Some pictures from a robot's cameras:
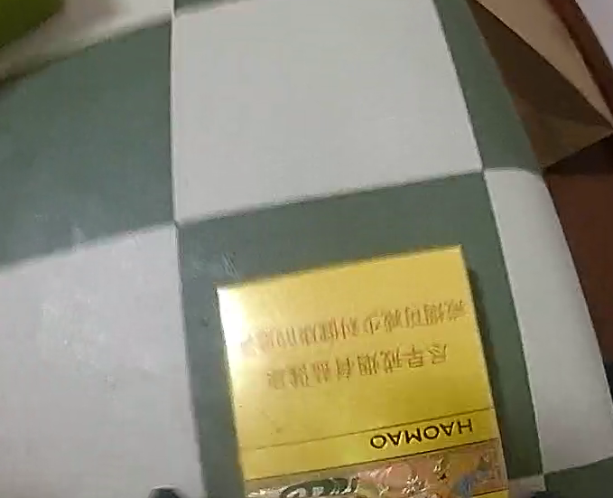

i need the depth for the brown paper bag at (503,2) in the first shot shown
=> about 43.8 centimeters
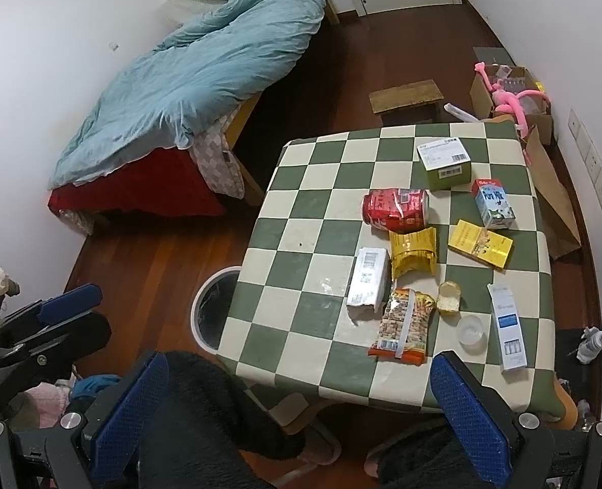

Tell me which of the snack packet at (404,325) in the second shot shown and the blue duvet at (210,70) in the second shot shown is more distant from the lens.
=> the blue duvet
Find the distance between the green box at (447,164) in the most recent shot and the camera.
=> about 49.0 centimeters
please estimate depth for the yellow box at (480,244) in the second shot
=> about 44.5 centimeters
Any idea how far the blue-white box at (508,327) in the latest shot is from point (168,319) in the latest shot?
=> about 126.5 centimeters
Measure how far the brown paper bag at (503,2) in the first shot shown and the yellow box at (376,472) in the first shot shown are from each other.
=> about 45.4 centimeters
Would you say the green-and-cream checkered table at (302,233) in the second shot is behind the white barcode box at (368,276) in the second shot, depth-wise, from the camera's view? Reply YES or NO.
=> YES
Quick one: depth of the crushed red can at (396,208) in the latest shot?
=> about 49.3 centimeters
